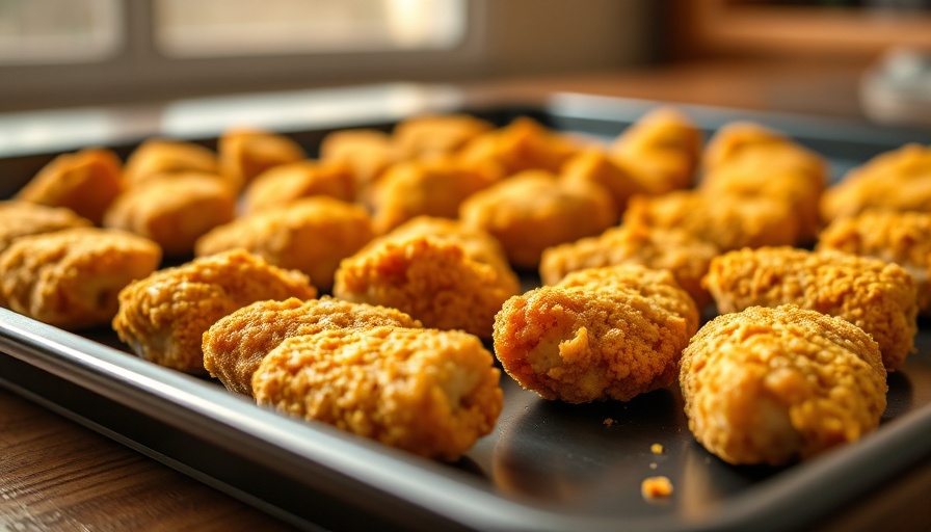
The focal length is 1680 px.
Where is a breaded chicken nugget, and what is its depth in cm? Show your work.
Pixel: (388, 386)
Opposite edges: (257, 369), (502, 400)
Span in pixels = √((502 − 257)² + (400 − 369)²) = 247 px
Actual span ≈ 5.0 cm
Depth = focal length × actual span ÷ span in pixels = 1680 × 5.0 ÷ 247 = 34.0 cm
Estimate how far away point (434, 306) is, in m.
0.435
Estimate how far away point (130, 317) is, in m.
0.416
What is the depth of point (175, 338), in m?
0.408
